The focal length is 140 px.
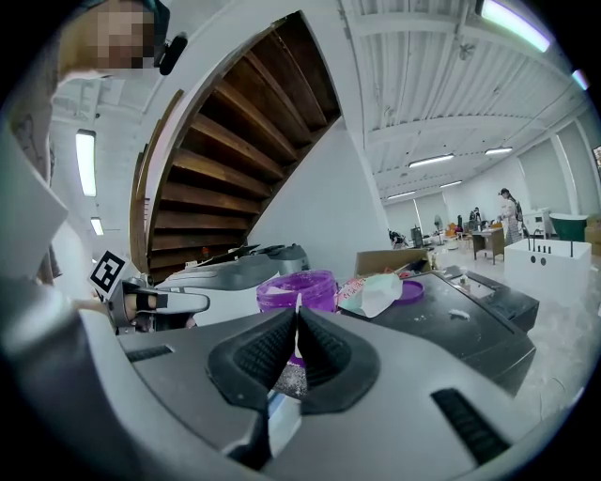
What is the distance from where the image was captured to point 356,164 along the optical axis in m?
1.465

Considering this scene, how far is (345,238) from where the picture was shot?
5.080 ft

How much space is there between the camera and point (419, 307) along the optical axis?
0.979 ft

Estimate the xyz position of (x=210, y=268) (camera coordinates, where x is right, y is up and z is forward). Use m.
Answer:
(-0.383, -0.133, 0.543)

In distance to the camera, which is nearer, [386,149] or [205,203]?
[205,203]

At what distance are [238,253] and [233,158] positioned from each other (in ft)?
2.947

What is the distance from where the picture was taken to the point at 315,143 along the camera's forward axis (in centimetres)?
152.5

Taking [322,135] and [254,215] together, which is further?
[254,215]

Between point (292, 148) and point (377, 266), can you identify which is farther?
point (292, 148)

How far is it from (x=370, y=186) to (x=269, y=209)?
1.282 metres

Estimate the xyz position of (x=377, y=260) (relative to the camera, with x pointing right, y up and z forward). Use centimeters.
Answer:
(58.9, -17.8, 98.6)

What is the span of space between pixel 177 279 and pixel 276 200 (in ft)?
4.765

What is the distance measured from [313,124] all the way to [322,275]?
1779 mm

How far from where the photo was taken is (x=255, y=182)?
1517 mm

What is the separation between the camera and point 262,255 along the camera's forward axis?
0.732 meters

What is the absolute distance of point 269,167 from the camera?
139.3 cm

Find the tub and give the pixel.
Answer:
[299, 288]

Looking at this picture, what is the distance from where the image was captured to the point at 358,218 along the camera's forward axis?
4.929 ft
